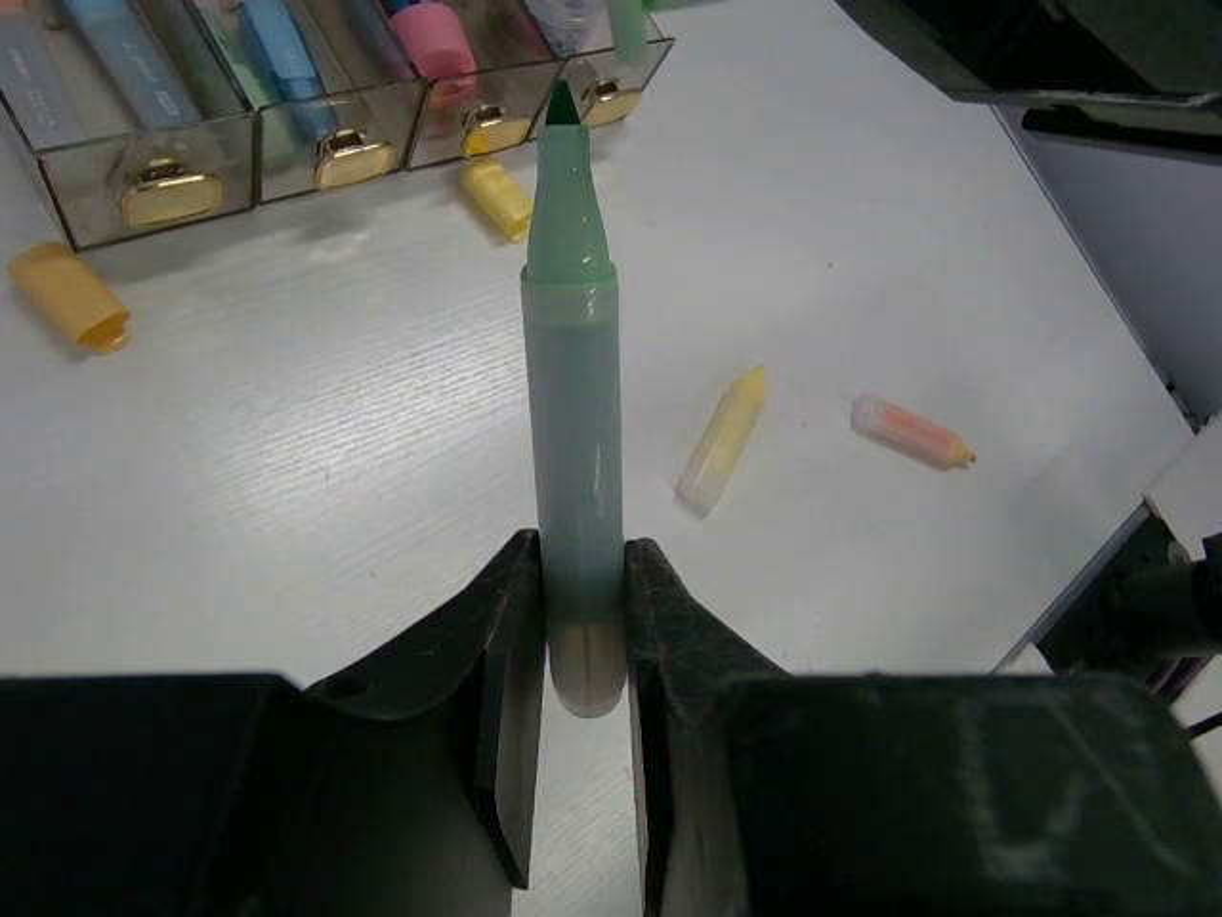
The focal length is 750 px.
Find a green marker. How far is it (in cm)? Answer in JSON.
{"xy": [569, 287], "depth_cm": 10.0}
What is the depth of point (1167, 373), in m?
0.705
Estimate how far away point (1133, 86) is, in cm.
8.6
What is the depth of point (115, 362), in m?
0.305
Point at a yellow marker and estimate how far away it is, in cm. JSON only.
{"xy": [711, 467], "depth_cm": 41.5}
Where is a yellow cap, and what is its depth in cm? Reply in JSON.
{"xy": [58, 281], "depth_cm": 28.9}
